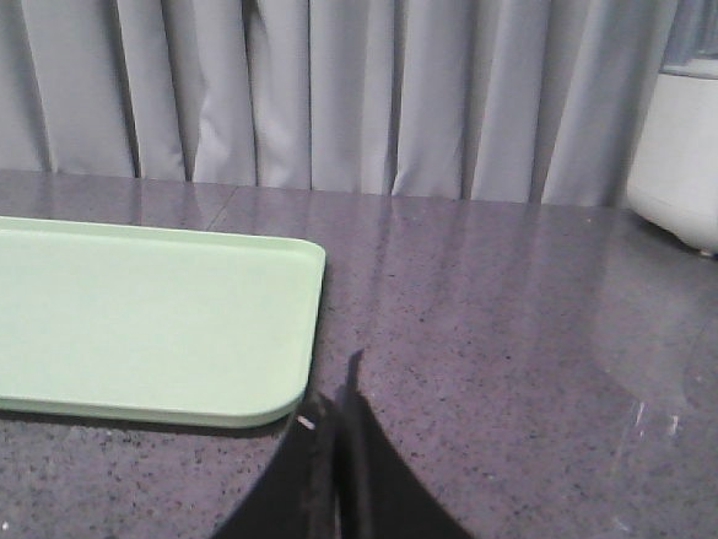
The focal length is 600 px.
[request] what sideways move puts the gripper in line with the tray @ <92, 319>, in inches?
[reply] Maybe 5.9 inches to the left.
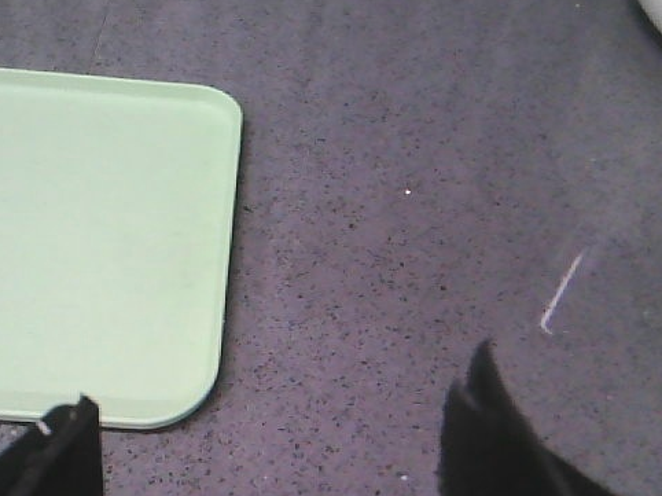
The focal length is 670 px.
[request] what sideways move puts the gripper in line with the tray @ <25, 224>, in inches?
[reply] Maybe 5.4 inches to the left.
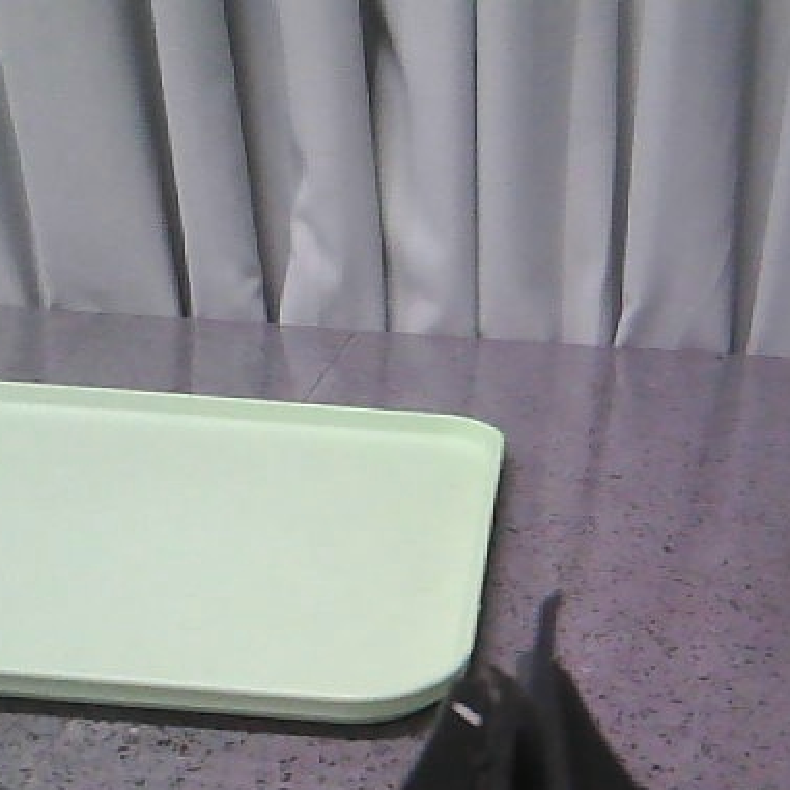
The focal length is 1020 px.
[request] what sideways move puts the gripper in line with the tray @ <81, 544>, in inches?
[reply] Maybe 6.3 inches to the left.
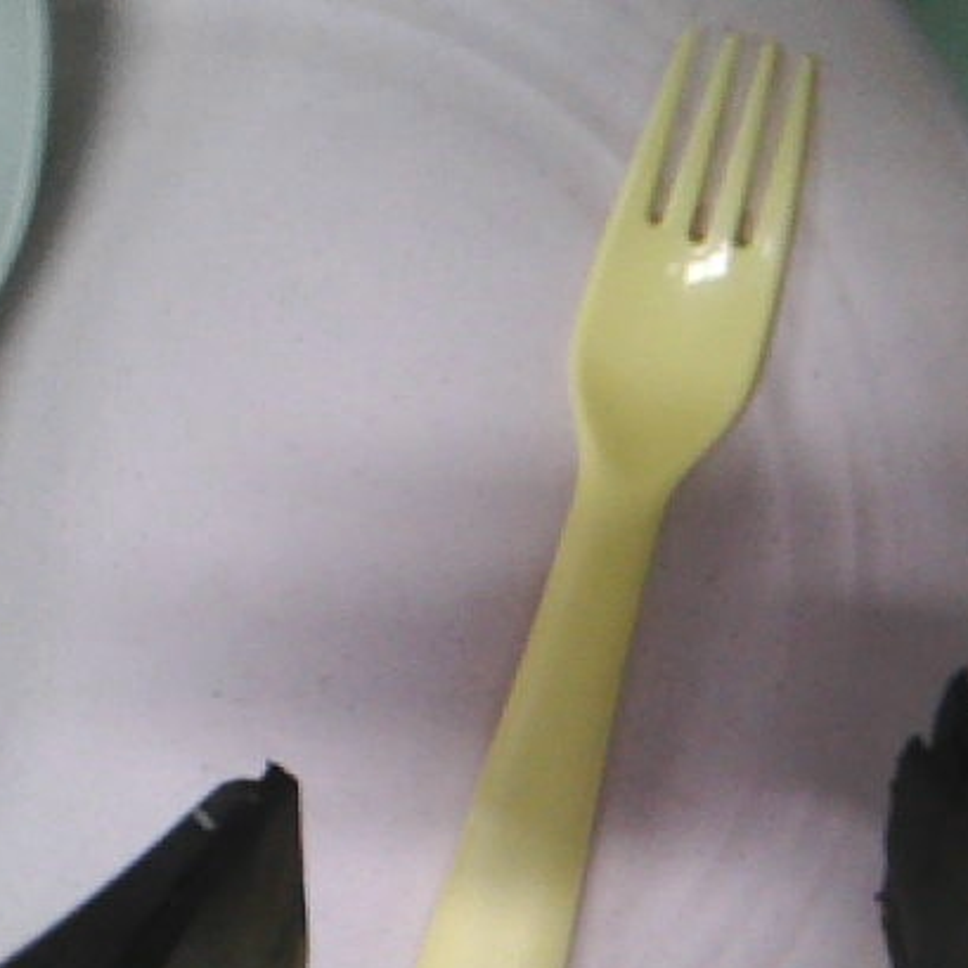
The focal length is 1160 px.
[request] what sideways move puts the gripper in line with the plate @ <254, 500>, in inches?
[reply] Maybe 1.9 inches to the left.
